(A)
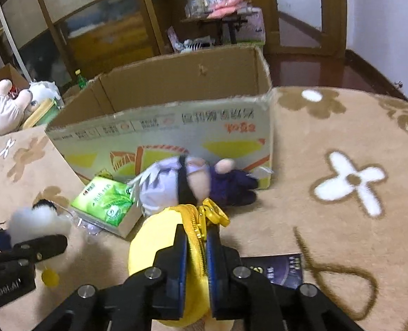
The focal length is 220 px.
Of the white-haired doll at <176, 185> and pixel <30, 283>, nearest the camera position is pixel <30, 283>.
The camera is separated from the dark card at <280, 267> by 14.4 cm.
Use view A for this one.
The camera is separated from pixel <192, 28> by 125.5 cm.
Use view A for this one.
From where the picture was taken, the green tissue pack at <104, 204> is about 20.3 cm away.
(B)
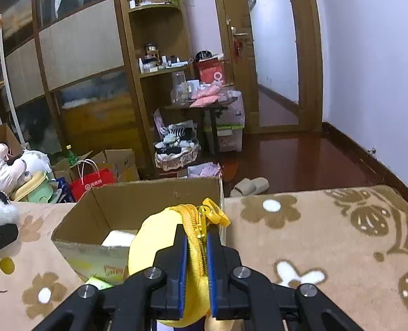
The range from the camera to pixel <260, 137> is 194.6 cm.
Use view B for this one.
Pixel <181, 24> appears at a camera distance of 125.8 cm.
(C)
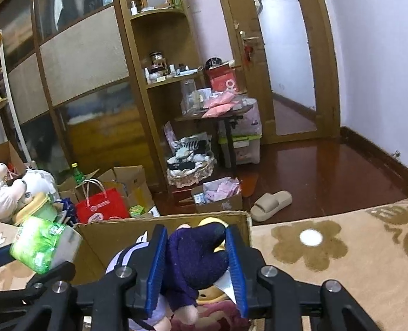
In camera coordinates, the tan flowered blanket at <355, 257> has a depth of 22.7 cm.
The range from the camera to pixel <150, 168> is 139.9 cm.
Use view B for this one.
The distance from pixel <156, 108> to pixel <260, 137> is 99.7 cm.
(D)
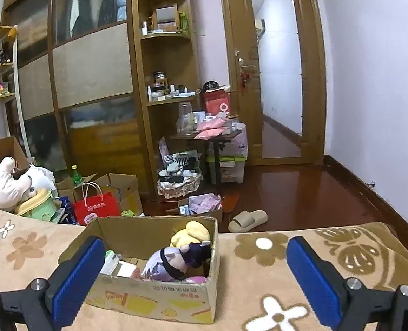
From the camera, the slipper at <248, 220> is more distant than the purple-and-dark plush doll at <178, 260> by 84.3 cm.
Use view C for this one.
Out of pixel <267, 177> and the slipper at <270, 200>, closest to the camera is the slipper at <270, 200>.
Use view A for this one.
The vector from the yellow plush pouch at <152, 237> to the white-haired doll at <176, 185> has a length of 5.3 cm.
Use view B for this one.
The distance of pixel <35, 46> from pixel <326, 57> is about 241.6 cm.
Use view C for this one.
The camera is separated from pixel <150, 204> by 123.1 cm.
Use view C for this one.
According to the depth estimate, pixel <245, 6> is 139.0 cm from the camera.
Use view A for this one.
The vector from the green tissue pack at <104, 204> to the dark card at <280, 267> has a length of 17.5 cm.
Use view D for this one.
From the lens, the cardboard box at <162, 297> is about 24.7 cm away.
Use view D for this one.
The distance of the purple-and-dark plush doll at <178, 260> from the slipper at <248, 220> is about 90.2 cm.
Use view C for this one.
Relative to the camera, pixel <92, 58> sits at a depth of 107.1 cm.
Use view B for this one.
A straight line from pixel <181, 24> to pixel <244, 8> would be 65.1 cm long.
